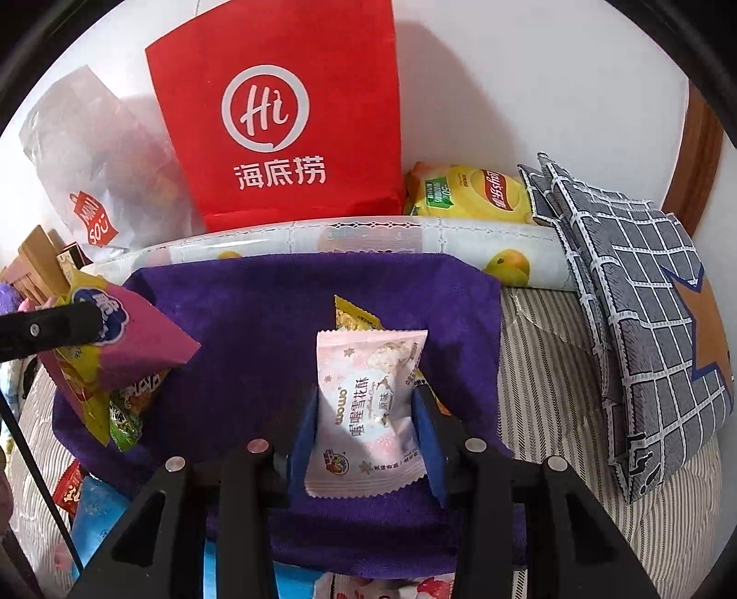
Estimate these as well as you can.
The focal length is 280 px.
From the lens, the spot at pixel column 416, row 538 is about 11.1 cm away.
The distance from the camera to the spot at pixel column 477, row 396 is 13.5 cm.
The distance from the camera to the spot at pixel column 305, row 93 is 16.3 cm.
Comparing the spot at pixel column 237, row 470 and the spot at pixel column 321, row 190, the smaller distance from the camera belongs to the spot at pixel column 237, row 470.
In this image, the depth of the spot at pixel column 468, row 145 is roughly 27.6 cm.
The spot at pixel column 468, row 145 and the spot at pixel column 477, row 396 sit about 29.3 cm from each other.
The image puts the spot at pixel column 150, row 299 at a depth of 24.6 cm.
